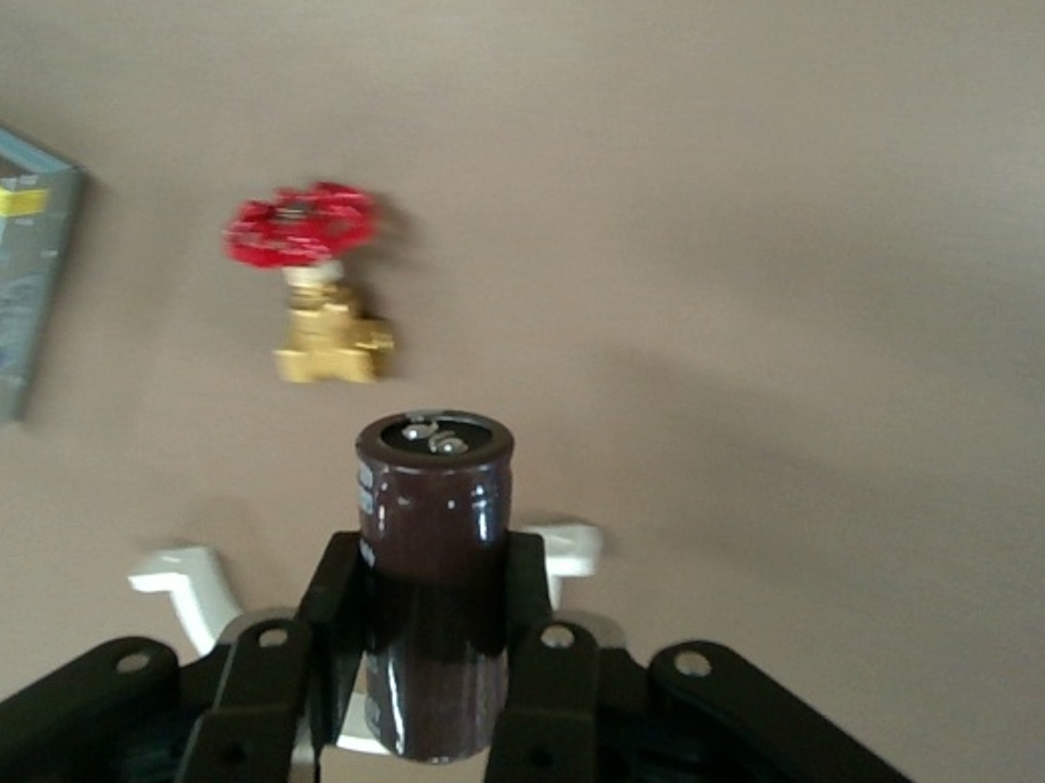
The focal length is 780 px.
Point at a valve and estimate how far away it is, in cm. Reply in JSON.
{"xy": [297, 233], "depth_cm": 25.8}
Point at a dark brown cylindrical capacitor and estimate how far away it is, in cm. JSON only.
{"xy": [433, 467], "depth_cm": 13.8}
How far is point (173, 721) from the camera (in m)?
0.106
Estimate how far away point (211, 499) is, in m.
0.345
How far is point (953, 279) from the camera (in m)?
0.254
